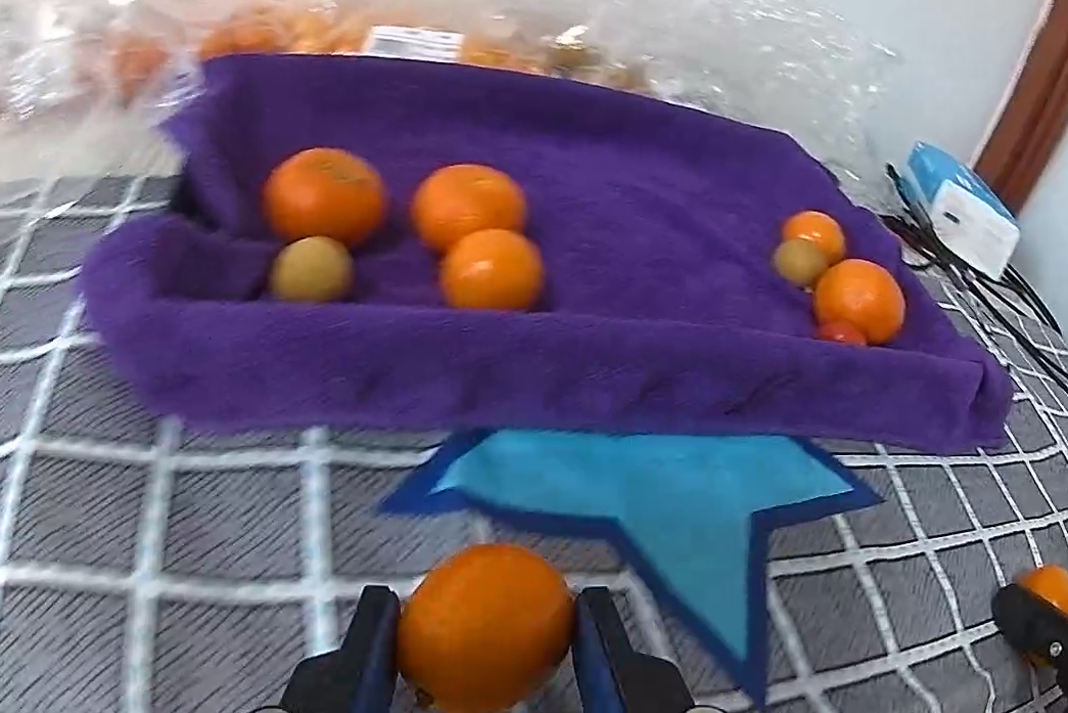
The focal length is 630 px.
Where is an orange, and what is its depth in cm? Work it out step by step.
Pixel: (485, 628)
Edges: (414, 686), (556, 570)
Size in the image = sqrt((556 - 414)^2 + (686 - 570)^2) = 183 px
Physical size: about 3.3 cm
Distance from the camera = focal length * physical size / size in the image = 630 * 3.3 / 183 = 11.4 cm
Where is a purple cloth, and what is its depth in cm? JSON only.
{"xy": [667, 323], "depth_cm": 17.0}
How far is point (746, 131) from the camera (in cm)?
32.1
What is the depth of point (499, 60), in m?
0.33
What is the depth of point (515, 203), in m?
0.21
